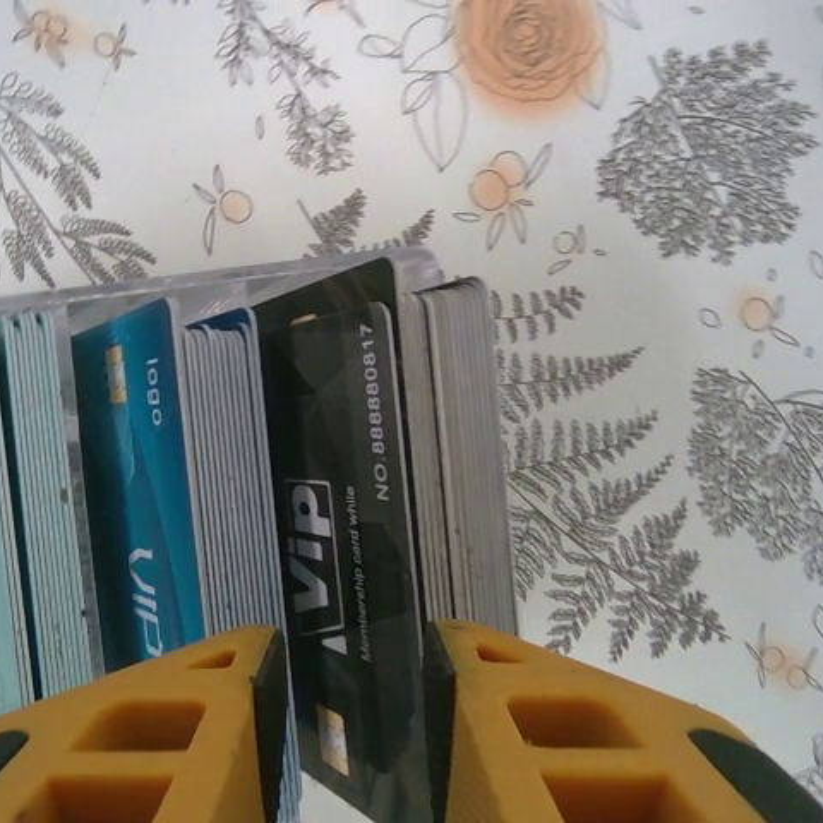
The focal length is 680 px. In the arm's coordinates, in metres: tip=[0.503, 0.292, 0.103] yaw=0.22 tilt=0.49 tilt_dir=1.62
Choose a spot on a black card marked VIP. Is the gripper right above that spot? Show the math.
Black card marked VIP: pixel (350, 498)
Where the gripper would land: (346, 621)
Offset right in the image ≈ 0.001 m
Offset up in the image ≈ 0.020 m
Image right, in the arm's axes = (cos(yaw), sin(yaw)) = (cos(0.22), sin(0.22)) = (0.976, 0.218)
Image up, in the arm's axes = (-sin(yaw), cos(yaw)) = (-0.218, 0.976)
Move = offset right × image right + offset up × image up = 0.001 × (0.976, 0.218) + 0.020 × (-0.218, 0.976) = (-0.003, 0.020) m
New position = tip + move = (0.503, 0.292) + (-0.003, 0.020) = (0.500, 0.312) m
Distance to move = √((-0.003)² + 0.020²) = 0.02022 m
Lined up (within 0.02 m)? 0.02022 ≥ 0.02, so no
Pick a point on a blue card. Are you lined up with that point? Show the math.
Blue card: pixel (136, 498)
Where the gripper would land: (346, 621)
Offset right in the image ≈ -0.037 m
Offset up in the image ≈ 0.018 m
Image right, in the arm's axes = (cos(yaw), sin(yaw)) = (cos(0.22), sin(0.22)) = (0.976, 0.218)
Image up, in the arm's axes = (-sin(yaw), cos(yaw)) = (-0.218, 0.976)
Move = offset right × image right + offset up × image up = -0.037 × (0.976, 0.218) + 0.018 × (-0.218, 0.976) = (-0.040, 0.010) m
New position = tip + move = (0.503, 0.292) + (-0.040, 0.010) = (0.463, 0.302) m
Distance to move = √((-0.040)² + 0.010²) = 0.041 m
Lined up (within 0.02 m)? 0.041 ≥ 0.02, so no
